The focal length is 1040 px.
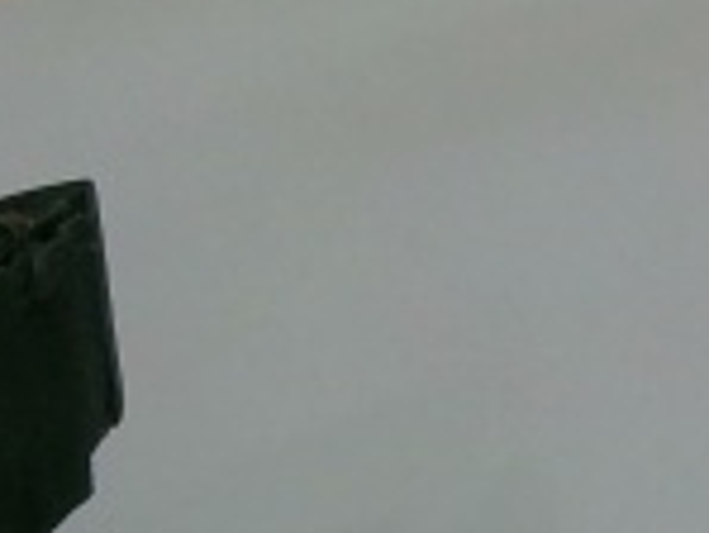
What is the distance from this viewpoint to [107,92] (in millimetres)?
339

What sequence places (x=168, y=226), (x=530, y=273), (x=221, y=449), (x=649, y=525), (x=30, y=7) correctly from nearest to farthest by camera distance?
(x=649, y=525)
(x=221, y=449)
(x=530, y=273)
(x=168, y=226)
(x=30, y=7)

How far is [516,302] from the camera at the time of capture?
0.24m

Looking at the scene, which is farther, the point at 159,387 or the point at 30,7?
the point at 30,7

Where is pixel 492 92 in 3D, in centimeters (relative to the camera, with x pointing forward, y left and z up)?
(31.8, -4.3, 5.4)

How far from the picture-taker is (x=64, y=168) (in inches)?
12.13

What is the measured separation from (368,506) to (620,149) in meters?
0.13

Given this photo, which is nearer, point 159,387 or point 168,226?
point 159,387

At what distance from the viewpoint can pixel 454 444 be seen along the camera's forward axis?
216 mm

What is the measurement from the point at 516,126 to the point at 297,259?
0.08 m

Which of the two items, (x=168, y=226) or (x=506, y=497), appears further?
(x=168, y=226)

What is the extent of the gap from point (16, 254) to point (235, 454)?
0.15m

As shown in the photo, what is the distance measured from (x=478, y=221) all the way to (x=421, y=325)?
4.1cm

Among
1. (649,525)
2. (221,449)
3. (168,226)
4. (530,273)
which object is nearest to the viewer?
(649,525)

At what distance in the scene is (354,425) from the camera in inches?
8.78

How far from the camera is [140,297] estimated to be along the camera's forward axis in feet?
0.86

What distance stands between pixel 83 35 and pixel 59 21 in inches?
0.64

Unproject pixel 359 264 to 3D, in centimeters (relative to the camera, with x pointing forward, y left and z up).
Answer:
(26.3, -0.2, 0.1)

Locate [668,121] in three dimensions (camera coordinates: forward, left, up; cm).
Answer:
(29.6, -9.3, 4.3)

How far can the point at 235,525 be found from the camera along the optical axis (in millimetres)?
208

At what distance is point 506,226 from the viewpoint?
0.876 ft

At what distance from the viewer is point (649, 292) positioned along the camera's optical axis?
9.54 inches

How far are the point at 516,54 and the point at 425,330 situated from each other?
131mm
